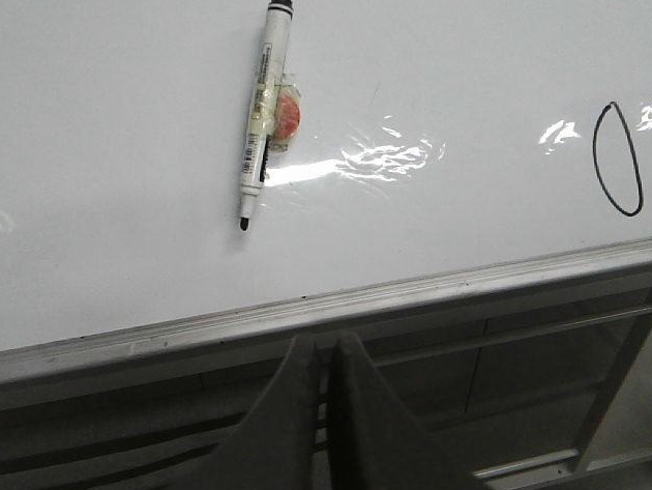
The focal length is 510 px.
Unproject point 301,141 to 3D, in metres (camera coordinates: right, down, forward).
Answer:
(-0.016, -0.066, 0.325)

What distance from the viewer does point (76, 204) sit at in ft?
1.006

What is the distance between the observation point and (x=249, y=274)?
32.6 cm

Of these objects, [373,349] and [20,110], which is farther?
[373,349]

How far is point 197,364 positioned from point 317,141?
0.539ft

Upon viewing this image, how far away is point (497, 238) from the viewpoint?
352 millimetres

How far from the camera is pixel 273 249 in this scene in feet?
1.074

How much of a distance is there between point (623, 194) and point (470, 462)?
1.307 ft

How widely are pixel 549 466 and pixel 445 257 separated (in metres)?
0.466

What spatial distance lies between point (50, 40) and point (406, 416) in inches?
12.37

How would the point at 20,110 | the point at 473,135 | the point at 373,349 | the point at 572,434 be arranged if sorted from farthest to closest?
the point at 572,434
the point at 373,349
the point at 473,135
the point at 20,110

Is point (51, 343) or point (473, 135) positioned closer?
point (51, 343)

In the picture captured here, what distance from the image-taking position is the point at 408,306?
341mm

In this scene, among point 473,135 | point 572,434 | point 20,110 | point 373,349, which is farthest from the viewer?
point 572,434

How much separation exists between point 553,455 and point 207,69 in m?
0.616

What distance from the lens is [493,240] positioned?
13.84 inches

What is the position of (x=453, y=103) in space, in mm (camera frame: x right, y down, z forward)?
(85, -95, 339)

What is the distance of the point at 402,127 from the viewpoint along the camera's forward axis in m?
0.335

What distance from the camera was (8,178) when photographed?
0.300 m

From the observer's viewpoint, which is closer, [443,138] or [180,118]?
[180,118]

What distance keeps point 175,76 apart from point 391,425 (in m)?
0.285

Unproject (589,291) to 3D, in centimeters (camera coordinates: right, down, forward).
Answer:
(19.9, 3.5, 39.1)

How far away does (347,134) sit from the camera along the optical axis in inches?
12.97
